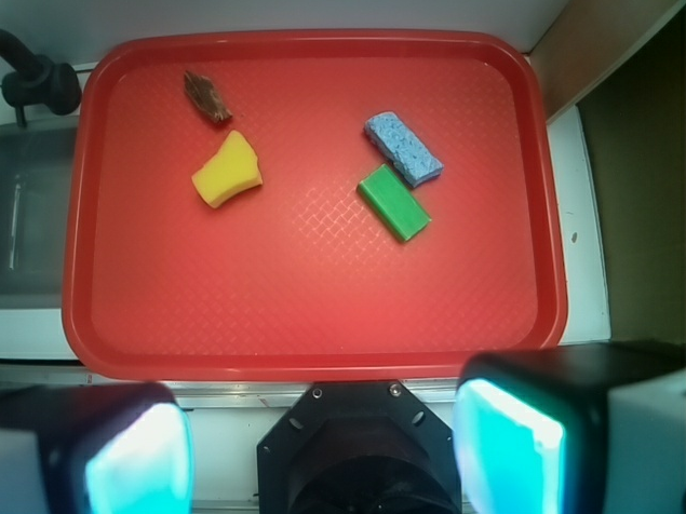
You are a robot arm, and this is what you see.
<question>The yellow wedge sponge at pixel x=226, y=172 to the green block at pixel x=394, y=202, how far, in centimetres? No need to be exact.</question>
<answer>Close to 14 centimetres.</answer>
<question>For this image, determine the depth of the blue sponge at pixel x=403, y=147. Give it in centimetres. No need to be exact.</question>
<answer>It's roughly 30 centimetres from the lens.</answer>
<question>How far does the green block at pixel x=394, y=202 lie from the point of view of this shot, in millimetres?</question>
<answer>298 millimetres.</answer>
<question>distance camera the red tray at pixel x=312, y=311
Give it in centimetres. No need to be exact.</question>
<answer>The depth is 29 centimetres.</answer>
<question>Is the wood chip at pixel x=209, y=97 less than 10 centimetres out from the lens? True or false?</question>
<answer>False.</answer>
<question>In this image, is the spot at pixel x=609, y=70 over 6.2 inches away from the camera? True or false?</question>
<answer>True.</answer>
